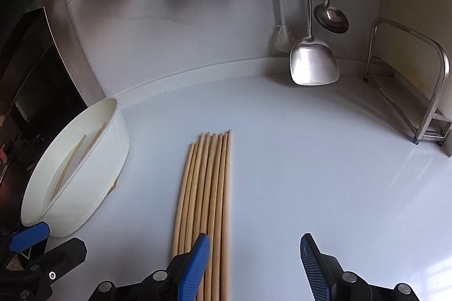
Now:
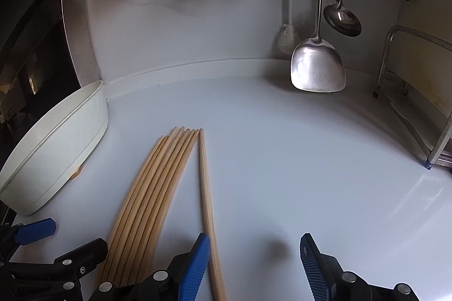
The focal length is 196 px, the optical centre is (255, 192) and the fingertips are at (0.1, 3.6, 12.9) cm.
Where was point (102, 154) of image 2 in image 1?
[133, 167]
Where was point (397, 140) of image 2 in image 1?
[387, 121]
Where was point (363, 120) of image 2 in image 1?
[358, 106]
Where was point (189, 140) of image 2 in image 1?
[221, 144]
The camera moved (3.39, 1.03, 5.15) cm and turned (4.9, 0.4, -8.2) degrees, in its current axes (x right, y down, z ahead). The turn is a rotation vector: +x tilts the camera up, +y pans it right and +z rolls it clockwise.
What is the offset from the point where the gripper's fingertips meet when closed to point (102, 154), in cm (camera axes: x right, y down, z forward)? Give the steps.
In image 1: (133, 167)
Lens distortion: too large to triangulate
Depth ≈ 21.2 cm
Right of the camera ≈ -21.8 cm
Down from the camera ≈ -5.5 cm
From the fingertips = (right, down, depth) − fingertips = (-21.8, -5.5, 21.2) − (0.1, 3.6, 12.9) = (-21.9, -9.1, 8.3) cm
Would closing now pinch that exact spot? no
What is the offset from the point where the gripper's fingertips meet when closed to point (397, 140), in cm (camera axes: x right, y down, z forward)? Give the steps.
In image 1: (387, 121)
Lens distortion: large, but it has little effect on this depth
Corrected for the turn = (387, 121) rotated by (-4.9, -0.4, 8.2) degrees = (389, 158)
Parallax in y = 158 − 140 = 18 px
Pixels from centre = 158 − 192 = -34 px
Depth = (focal length × move down − pixels from centre × move ahead) / parallax = (196 × 1.03 − (-34) × 5.15) / 18 = (201.88 − (-175.1)) / 18 = 376.98 / 18 = 20.9 cm
Right of the camera ≈ 19.5 cm
Down from the camera ≈ -7.2 cm
From the fingertips = (right, down, depth) − fingertips = (19.5, -7.2, 20.9) − (0.1, 3.6, 12.9) = (19.4, -10.8, 8.0) cm
Would closing now pinch that exact spot? no
